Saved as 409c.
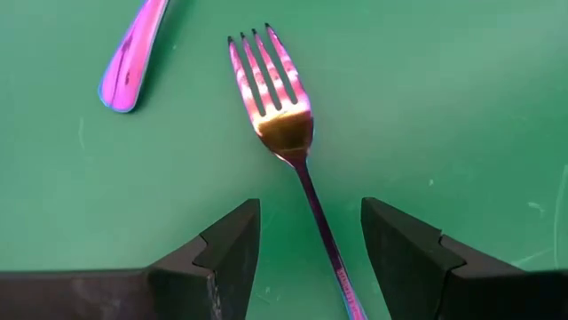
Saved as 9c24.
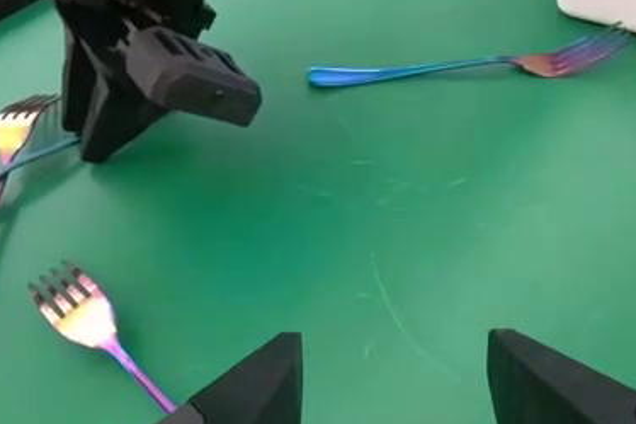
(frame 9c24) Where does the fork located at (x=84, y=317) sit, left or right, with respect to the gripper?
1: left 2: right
1
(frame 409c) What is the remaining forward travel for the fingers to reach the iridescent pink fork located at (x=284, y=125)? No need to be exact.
1 inch
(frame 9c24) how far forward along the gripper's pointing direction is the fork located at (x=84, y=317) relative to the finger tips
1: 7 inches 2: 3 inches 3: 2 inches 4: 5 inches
4
